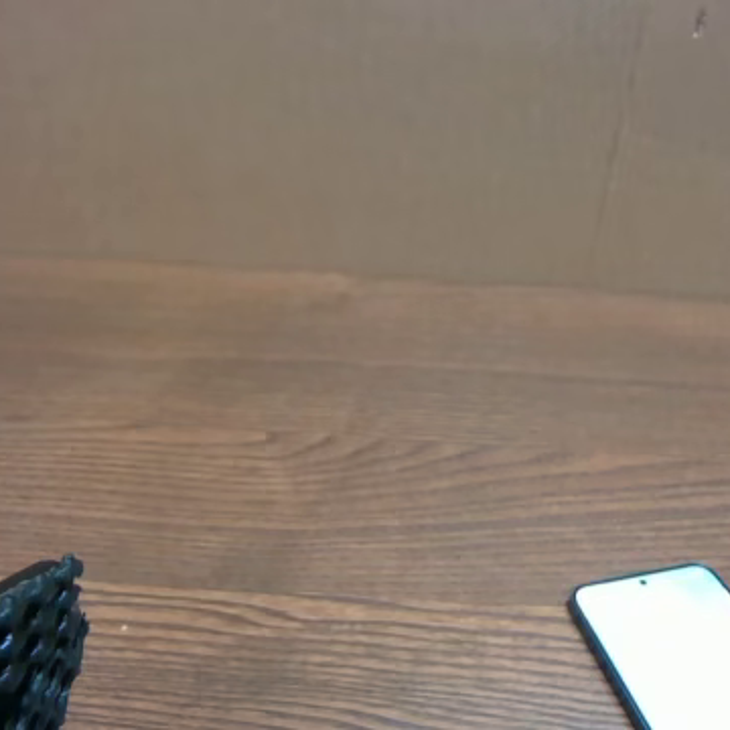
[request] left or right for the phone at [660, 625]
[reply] right
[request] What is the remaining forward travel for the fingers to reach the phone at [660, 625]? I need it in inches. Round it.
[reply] roughly 5 inches
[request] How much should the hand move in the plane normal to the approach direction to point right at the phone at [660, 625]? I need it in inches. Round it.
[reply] 5 inches right and 6 inches down
